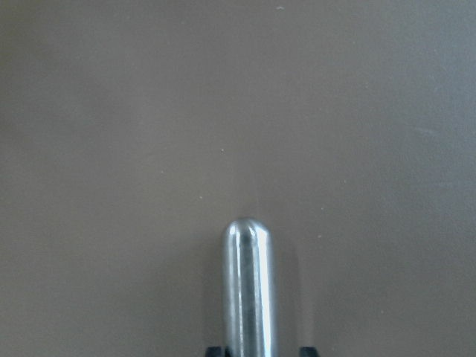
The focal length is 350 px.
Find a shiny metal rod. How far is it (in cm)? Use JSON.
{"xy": [248, 271], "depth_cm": 16.1}
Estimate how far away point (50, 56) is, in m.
0.190
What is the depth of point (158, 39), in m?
0.189
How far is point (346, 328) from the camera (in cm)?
16.2
